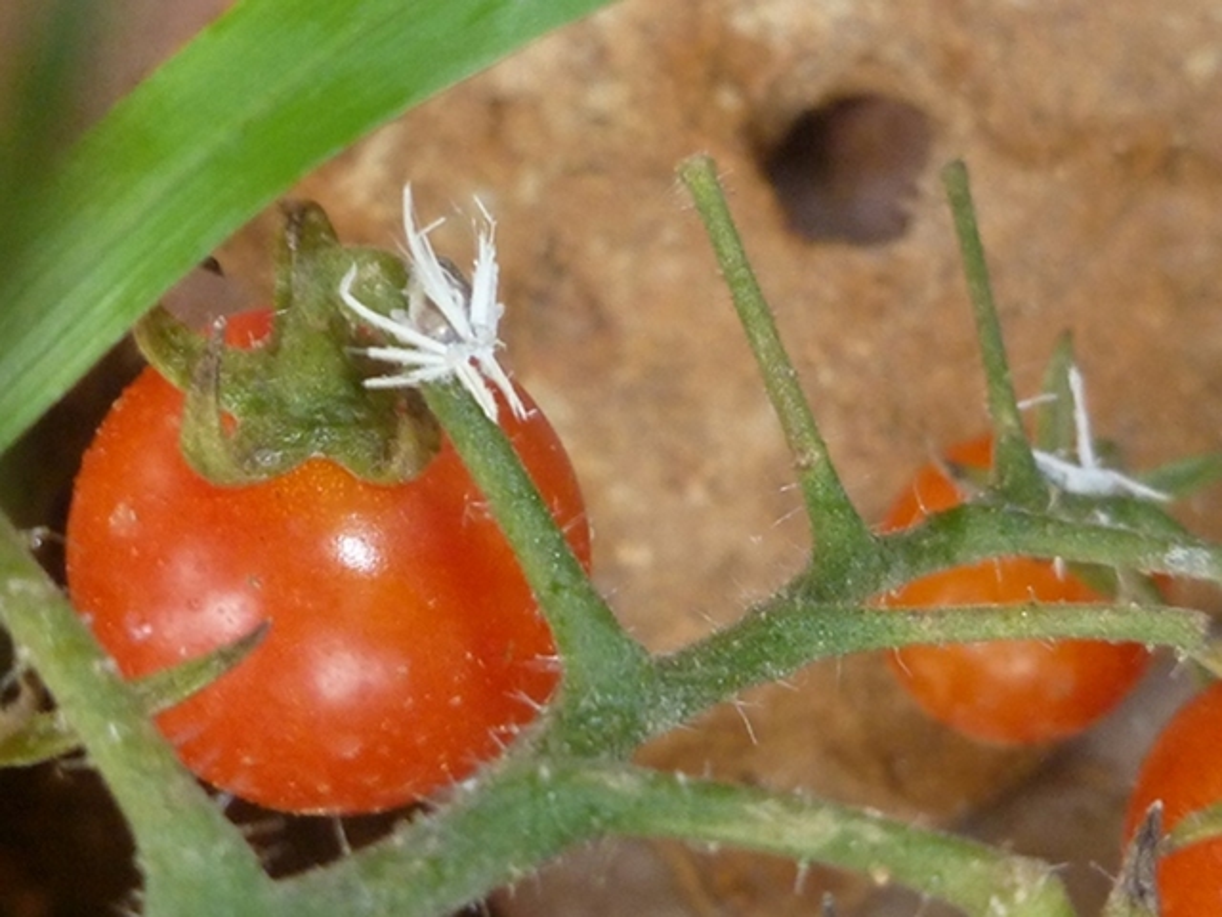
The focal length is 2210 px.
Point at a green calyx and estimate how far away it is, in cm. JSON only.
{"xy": [296, 371], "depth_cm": 6.3}
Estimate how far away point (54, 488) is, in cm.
8.3
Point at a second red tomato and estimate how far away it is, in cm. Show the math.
Pixel: (1005, 667)
Edges: (909, 488), (1066, 736)
Apparent size = √((1066 - 909)² + (736 - 488)²) = 294 px
Physical size ≈ 1.1 cm
Depth = focal length · physical size / apparent size = 2210 · 1.1 / 294 = 8.3 cm
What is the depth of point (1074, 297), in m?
0.096
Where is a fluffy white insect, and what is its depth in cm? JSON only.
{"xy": [442, 319], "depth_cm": 6.1}
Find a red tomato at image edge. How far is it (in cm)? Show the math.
Pixel: (331, 597)
Edges: (71, 524), (552, 688)
Apparent size = √((552 - 71)² + (688 - 524)²) = 508 px
Physical size ≈ 1.5 cm
Depth = focal length · physical size / apparent size = 2210 · 1.5 / 508 = 6.5 cm
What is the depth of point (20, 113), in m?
0.071
